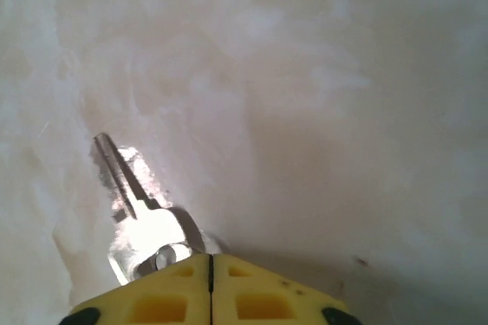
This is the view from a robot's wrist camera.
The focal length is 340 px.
**Question:** Is the fingertip distance to the key at [135, 202] shorter than 8 cm?
**Answer:** yes

